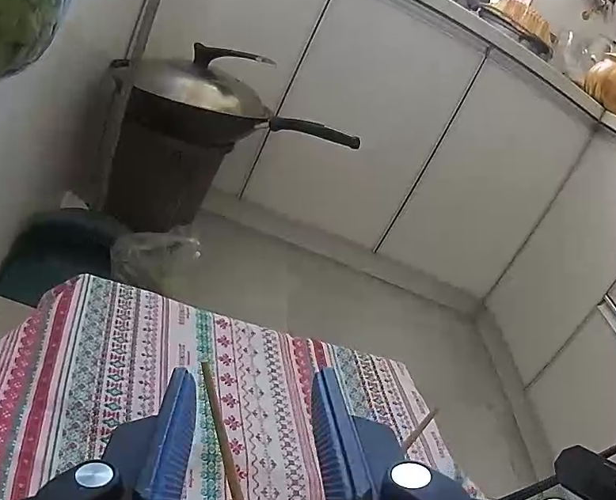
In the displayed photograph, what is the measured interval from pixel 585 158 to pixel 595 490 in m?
1.293

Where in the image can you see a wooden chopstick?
(230, 472)

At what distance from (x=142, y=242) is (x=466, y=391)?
2.899 feet

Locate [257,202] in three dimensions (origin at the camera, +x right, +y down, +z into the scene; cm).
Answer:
(-13.4, -12.7, 130.2)

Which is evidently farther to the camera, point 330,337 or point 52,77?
point 330,337

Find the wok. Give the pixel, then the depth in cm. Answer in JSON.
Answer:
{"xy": [192, 96], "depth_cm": 84.7}

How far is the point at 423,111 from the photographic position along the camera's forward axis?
1175mm

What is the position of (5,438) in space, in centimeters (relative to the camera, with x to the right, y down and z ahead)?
(-24.9, 15.8, 32.8)

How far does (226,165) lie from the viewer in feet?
4.082

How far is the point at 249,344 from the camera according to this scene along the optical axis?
1.854 feet

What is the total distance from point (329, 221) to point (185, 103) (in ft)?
1.984

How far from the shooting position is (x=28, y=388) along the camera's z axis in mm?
387

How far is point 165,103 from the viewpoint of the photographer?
830 mm

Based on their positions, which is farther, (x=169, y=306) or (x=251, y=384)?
(x=169, y=306)

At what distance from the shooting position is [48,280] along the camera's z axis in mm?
821

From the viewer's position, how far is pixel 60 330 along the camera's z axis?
18.07 inches

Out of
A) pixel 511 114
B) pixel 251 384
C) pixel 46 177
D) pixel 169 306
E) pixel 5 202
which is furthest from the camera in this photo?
pixel 511 114

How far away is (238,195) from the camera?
50.72 inches

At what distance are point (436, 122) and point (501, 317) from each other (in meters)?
0.605
